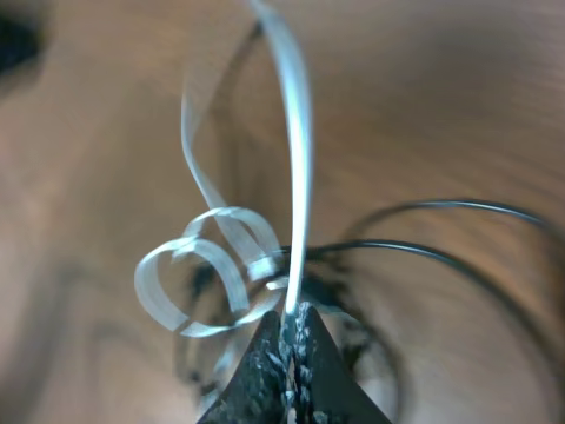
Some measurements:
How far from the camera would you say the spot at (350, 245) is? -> ~255mm.
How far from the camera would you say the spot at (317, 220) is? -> ~274mm.
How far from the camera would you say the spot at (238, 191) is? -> ~322mm.
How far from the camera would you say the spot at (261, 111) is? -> ~348mm.
